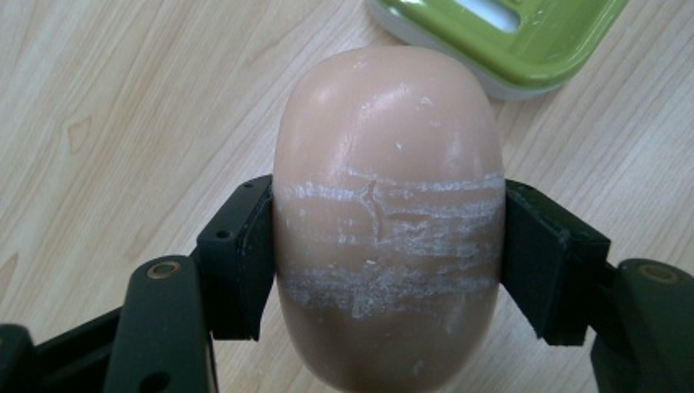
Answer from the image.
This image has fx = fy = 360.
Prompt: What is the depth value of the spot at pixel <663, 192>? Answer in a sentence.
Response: Its depth is about 15.8 cm.

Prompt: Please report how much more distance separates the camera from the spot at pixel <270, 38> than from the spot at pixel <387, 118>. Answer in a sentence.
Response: The gap is 9.9 cm.

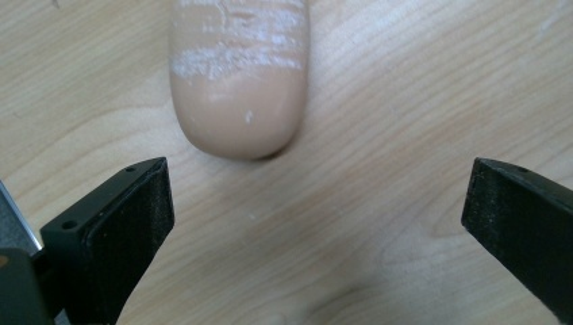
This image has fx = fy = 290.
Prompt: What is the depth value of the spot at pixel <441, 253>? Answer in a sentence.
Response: Its depth is about 14.0 cm.

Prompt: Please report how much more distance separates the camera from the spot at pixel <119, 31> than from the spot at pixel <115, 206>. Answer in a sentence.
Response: The gap is 7.4 cm.

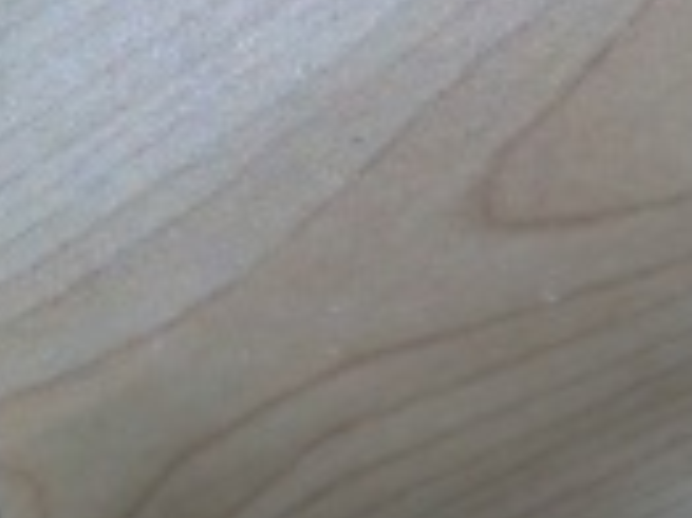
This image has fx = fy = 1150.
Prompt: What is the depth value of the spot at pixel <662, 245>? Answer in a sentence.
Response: Its depth is about 11.7 cm.

